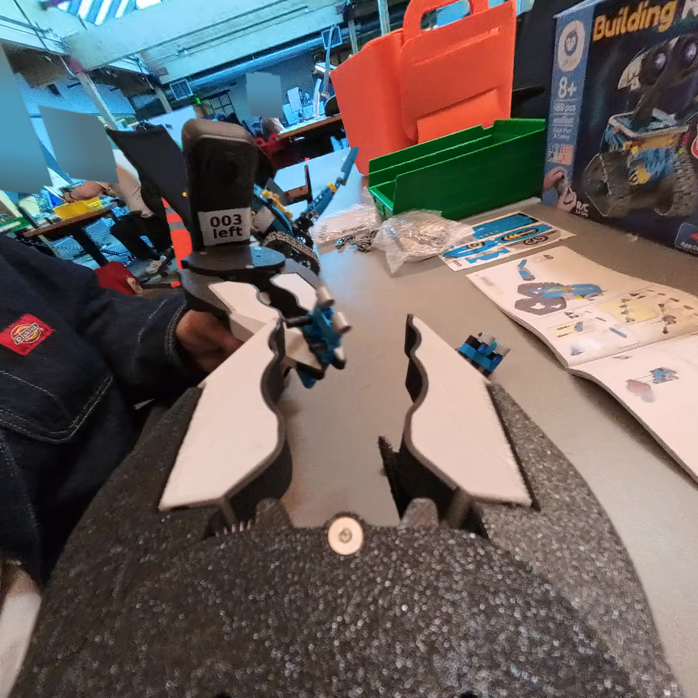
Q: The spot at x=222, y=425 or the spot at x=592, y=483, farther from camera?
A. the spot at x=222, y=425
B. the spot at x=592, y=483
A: B. the spot at x=592, y=483
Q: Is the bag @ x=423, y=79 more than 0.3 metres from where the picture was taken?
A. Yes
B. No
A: A. Yes
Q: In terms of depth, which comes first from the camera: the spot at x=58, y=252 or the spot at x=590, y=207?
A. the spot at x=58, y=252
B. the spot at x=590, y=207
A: B. the spot at x=590, y=207
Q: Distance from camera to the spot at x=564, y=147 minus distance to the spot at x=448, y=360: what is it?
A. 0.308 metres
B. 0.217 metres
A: A. 0.308 metres
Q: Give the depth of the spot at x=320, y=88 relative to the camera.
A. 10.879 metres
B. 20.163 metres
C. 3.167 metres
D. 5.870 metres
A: C. 3.167 metres
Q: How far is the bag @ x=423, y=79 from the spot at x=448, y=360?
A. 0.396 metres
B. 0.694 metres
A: B. 0.694 metres
